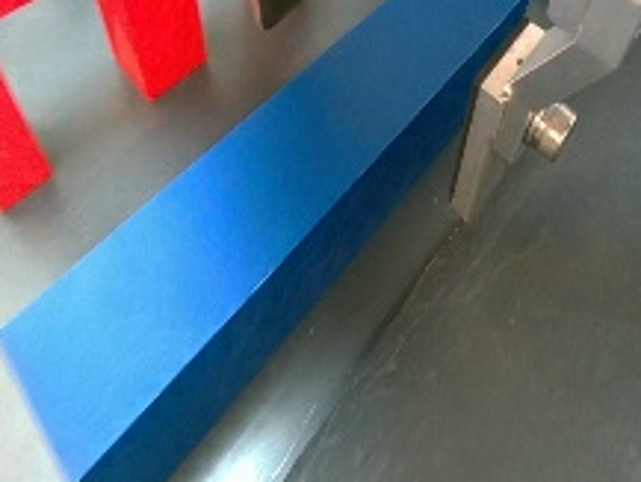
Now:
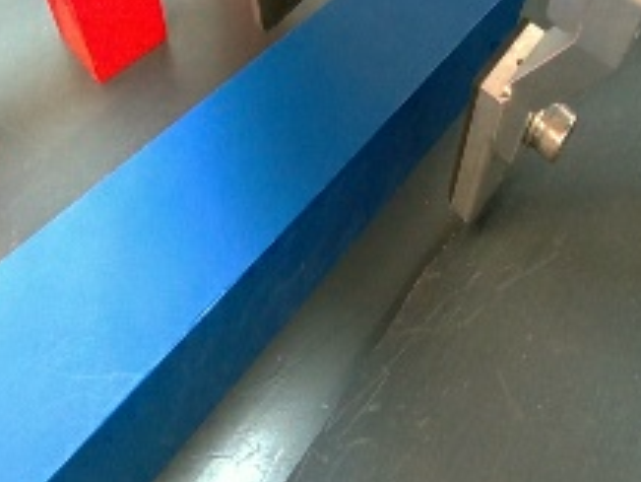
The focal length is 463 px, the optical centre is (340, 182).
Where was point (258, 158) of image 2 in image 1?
[294, 164]
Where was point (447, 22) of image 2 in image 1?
[451, 46]
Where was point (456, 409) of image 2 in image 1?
[457, 364]
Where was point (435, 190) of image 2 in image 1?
[443, 191]
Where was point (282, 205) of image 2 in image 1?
[314, 202]
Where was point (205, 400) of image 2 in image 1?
[251, 364]
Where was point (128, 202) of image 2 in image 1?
[191, 201]
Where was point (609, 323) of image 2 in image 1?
[579, 293]
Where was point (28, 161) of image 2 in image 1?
[94, 169]
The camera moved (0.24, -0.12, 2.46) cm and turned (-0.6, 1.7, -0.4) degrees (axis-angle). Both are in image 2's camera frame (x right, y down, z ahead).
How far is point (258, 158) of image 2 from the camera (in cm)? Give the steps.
Same point in image 1: (294, 164)
Lens distortion: small
Corrected for the turn = (294, 164) rotated by (0.6, -1.7, 0.4) degrees = (280, 159)
Disparity in x = 280 - 258 = 22 px
Pixels from centre = 280 - 340 = -60 px
Depth = (focal length * move right - pixels from centre * move ahead) / disparity = (463 * 0.24 - (-60) * 2.46) / 22 = (111.12 - (-147.6)) / 22 = 258.72 / 22 = 11.8 cm
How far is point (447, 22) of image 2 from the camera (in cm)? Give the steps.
Same point in image 1: (451, 46)
Lens distortion: small, but non-square pixels can throw off triangulation
Estimated depth ≈ 14.4 cm
